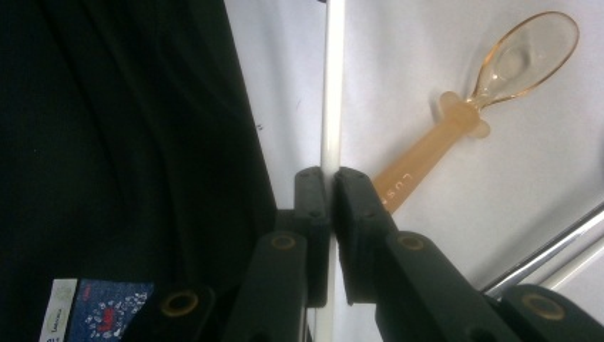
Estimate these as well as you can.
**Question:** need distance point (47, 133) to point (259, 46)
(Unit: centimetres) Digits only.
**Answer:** 13.0

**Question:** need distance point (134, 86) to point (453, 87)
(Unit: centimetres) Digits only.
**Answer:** 18.3

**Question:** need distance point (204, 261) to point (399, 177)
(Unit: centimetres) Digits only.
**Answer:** 13.7

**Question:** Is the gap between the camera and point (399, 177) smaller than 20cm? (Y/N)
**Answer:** Y.

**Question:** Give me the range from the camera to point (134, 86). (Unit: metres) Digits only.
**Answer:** 0.192

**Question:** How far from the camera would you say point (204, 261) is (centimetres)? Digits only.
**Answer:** 20.2

